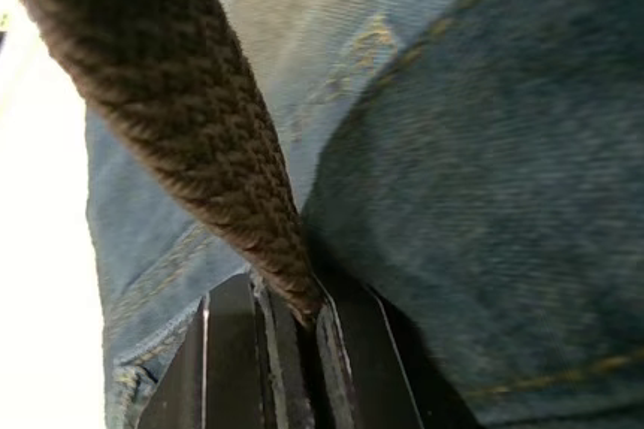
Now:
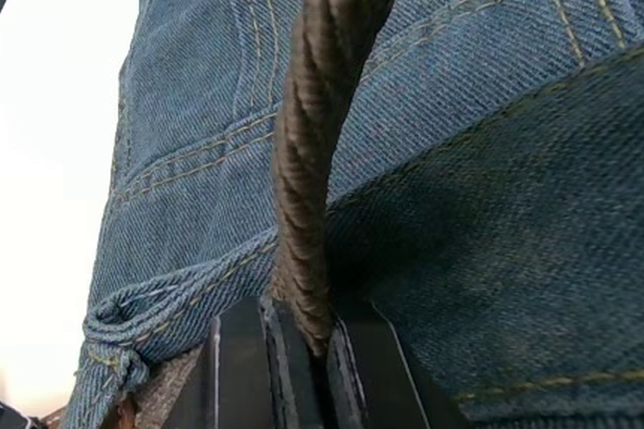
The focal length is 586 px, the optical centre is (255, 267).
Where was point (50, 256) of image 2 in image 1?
[68, 348]
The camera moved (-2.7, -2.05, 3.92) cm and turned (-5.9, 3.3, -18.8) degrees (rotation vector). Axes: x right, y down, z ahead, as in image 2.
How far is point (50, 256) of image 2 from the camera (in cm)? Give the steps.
Same point in image 1: (68, 348)
Lens distortion: small
With the camera's turn undone = (68, 348) rotated by (5.9, -3.3, 18.8) degrees = (25, 218)
Disparity in y = 218 - 256 = -38 px
Pixels from centre = 218 - 267 = -49 px
Depth = (focal length * move down - pixels from centre * move ahead) / disparity = (586 * (-2.05) - (-49) * 3.92) / (-38) = (-1201.3 - (-192.08)) / (-38) = -1009.22 / (-38) = 26.6 cm
